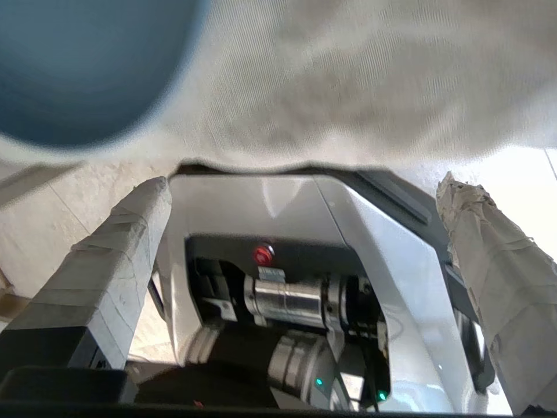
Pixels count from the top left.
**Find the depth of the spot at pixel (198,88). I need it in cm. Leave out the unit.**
15.3

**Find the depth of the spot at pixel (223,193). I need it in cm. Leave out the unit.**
49.3

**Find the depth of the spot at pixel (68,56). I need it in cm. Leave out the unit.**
17.4

